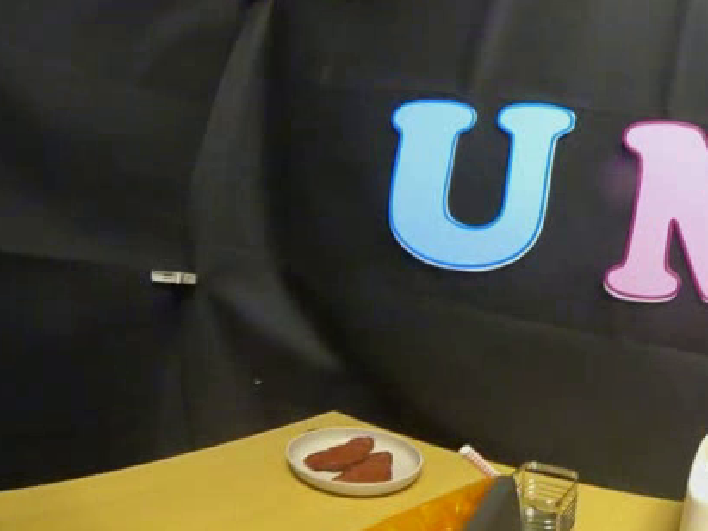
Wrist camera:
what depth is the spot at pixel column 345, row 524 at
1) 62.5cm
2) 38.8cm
1)
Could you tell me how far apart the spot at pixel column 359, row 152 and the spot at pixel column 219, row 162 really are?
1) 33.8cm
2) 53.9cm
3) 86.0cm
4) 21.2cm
1)
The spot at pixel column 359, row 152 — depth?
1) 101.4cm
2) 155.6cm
1)
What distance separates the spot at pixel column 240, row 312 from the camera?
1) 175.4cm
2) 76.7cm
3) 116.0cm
3)
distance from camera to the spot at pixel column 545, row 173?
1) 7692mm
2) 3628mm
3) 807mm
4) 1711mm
3)
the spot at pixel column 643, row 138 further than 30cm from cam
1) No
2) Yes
2)
